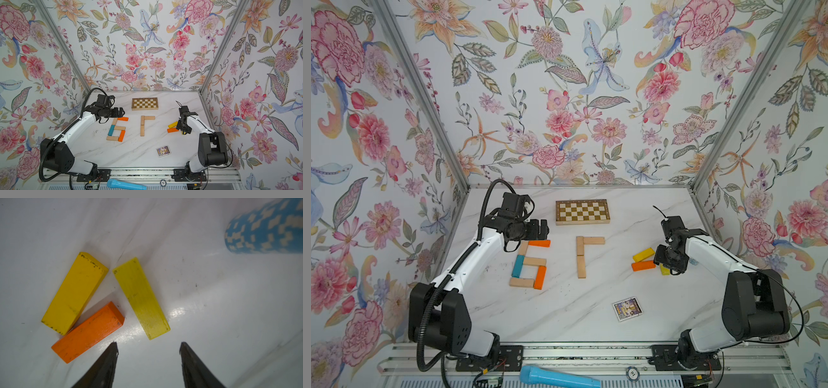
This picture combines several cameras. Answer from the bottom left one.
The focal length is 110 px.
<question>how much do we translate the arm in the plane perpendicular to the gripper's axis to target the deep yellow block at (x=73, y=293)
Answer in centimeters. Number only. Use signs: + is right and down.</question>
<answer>[-8.0, -3.3]</answer>
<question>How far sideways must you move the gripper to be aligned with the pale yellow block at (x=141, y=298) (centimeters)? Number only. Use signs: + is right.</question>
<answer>-0.8</answer>
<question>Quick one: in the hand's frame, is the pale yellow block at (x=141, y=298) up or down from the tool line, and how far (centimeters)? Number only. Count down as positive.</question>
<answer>-2.9</answer>
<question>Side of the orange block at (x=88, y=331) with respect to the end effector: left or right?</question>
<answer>left</answer>
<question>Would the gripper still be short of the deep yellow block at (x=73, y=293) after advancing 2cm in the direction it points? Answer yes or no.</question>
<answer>yes</answer>
